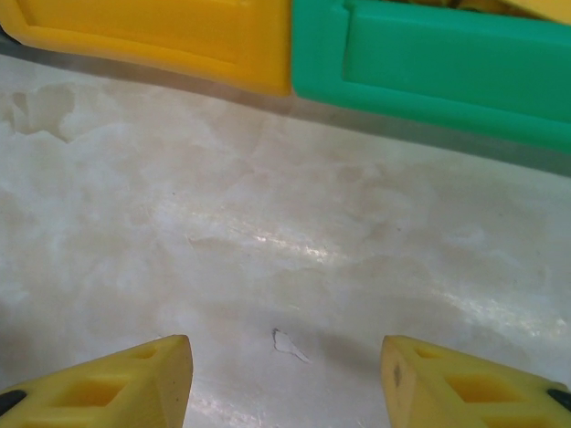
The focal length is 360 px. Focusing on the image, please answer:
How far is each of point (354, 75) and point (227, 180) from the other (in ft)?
0.23

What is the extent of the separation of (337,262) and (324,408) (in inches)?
2.06

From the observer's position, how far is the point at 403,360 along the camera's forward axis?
0.08 m

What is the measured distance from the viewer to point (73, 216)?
164 mm

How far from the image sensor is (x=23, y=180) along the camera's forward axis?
17.4 centimetres

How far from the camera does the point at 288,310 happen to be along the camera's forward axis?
0.13 metres

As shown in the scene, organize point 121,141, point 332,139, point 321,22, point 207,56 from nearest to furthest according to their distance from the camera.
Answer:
point 321,22, point 207,56, point 332,139, point 121,141

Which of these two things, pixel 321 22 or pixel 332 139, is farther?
pixel 332 139

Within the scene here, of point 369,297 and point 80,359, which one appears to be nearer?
point 369,297

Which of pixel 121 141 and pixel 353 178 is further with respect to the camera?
pixel 121 141

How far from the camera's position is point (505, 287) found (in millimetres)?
117

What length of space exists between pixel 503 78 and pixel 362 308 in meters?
0.08

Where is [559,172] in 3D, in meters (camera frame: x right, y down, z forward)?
(0.090, -0.013, 0.117)

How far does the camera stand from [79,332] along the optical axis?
0.16m

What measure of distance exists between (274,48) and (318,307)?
0.287 ft

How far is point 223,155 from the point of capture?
0.485 feet

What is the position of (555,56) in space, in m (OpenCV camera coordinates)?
(0.061, -0.036, 0.081)

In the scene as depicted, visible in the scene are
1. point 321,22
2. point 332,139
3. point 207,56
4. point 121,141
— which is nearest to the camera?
point 321,22

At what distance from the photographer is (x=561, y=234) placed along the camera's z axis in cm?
11.5

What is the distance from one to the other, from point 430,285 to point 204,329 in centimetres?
8.7

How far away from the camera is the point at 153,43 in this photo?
0.394 feet

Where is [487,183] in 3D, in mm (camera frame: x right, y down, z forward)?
(69, -10, 122)

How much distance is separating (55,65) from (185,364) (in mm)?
167
